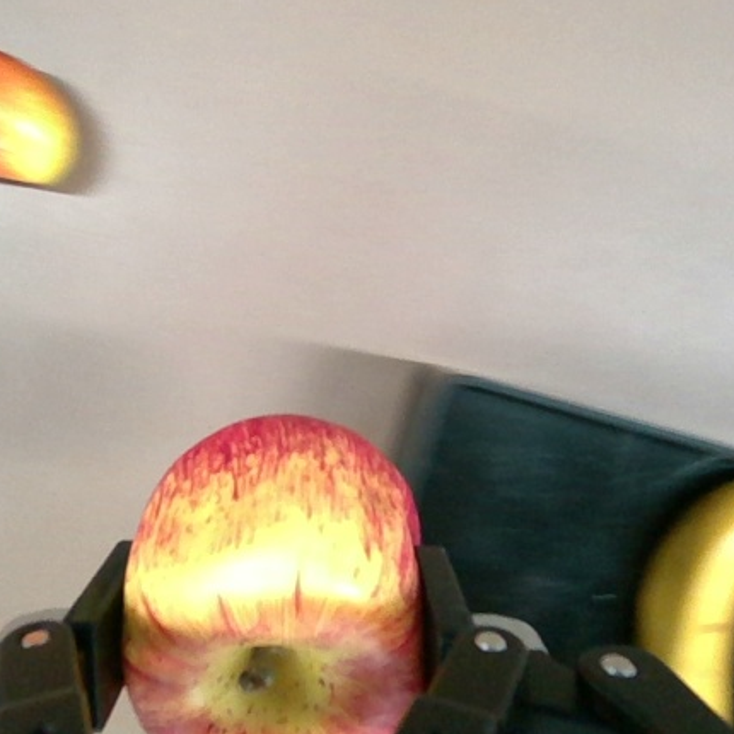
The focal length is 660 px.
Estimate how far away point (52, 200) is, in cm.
36.8
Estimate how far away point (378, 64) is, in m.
0.360
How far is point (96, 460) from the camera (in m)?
0.388
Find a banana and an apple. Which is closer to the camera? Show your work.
Banana: at (704, 569), depth ≈ 35.6 cm
Apple: at (275, 594), depth ≈ 12.0 cm
Compare the depths: 12.0 < 35.6
Answer: apple
